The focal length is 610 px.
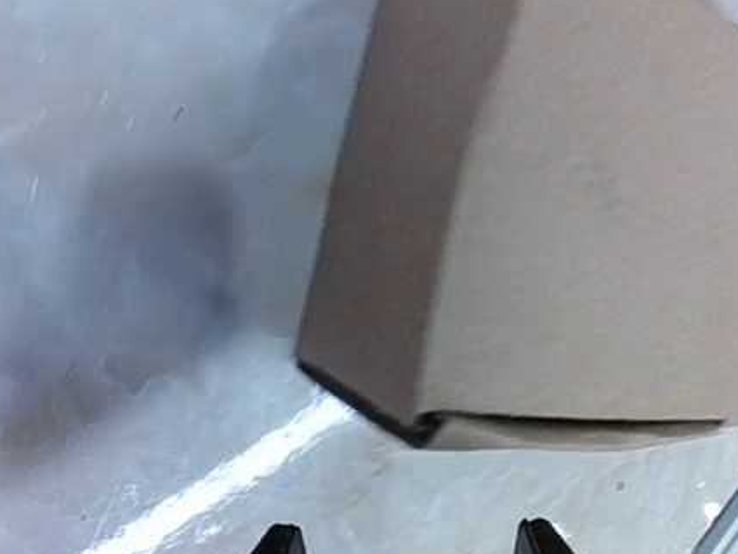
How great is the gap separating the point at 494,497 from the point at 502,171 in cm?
12.9

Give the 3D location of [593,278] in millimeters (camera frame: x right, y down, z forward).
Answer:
(43, 1, 112)

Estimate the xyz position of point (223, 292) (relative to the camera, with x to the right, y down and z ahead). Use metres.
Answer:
(-0.034, 0.004, 0.141)

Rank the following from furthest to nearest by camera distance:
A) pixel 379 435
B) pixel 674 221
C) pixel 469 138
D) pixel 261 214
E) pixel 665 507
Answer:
1. pixel 665 507
2. pixel 379 435
3. pixel 261 214
4. pixel 674 221
5. pixel 469 138

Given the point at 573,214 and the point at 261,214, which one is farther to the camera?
the point at 261,214

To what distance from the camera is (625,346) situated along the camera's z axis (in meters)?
0.12

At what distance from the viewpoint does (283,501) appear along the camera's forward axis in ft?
0.50

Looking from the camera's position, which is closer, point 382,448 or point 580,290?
point 580,290

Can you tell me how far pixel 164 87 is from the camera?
0.13 m

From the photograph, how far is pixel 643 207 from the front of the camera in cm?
11.6

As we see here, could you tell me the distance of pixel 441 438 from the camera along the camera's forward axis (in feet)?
0.34

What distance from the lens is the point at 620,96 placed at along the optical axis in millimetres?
109

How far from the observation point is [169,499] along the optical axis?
0.453 feet

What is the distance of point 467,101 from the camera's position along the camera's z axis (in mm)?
102

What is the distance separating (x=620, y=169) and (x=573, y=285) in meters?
0.03

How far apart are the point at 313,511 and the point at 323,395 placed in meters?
0.03

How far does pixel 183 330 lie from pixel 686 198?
11.8cm

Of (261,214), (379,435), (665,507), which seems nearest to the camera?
(261,214)

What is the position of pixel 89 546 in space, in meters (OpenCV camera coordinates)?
(-0.068, 0.065, 0.128)

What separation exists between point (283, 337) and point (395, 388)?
0.05 metres

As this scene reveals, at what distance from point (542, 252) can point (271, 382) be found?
0.249 ft

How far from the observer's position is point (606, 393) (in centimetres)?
11.9

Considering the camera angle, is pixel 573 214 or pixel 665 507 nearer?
pixel 573 214
